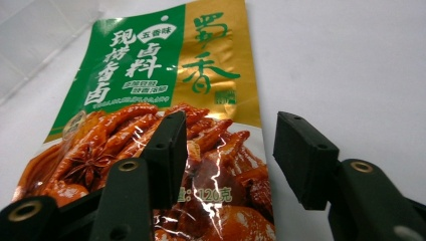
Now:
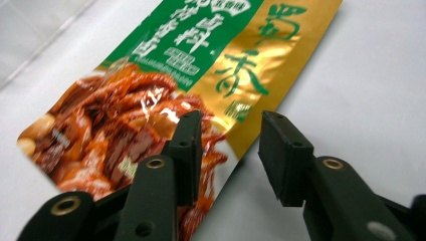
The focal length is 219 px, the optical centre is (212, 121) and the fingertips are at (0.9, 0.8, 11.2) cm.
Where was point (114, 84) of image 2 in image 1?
[85, 138]
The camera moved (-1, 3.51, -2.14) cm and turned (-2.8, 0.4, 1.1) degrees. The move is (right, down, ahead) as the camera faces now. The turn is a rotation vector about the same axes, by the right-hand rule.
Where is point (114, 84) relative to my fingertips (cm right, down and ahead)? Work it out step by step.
In image 1: (85, 138)
Lens distortion: small
With the camera's turn undone = (85, 138) rotated by (2.8, -0.4, -1.1) degrees = (84, 130)
Parallax in y = 130 − 84 = 46 px
Pixels from centre = 130 − 121 = 9 px
Depth = (focal length × move down − pixels from centre × move ahead) ÷ parallax = (219 × 3.51 − 9 × (-2.14)) ÷ 46 = (768.69 − (-19.26)) ÷ 46 = 787.95 ÷ 46 = 17.1 cm
Right of the camera = (x − centre x) × depth ÷ focal length = (114 − 212) × 17.1 ÷ 219 = -7.7 cm
Down from the camera = (y − centre y) × depth ÷ focal length = (84 − 121) × 17.1 ÷ 219 = -2.9 cm
Offset = (right, down, depth) − fingertips = (-7.7, -2.9, 17.1) − (0.9, 0.8, 11.2) = (-8.6, -3.7, 5.9) cm
Between the fingers? no
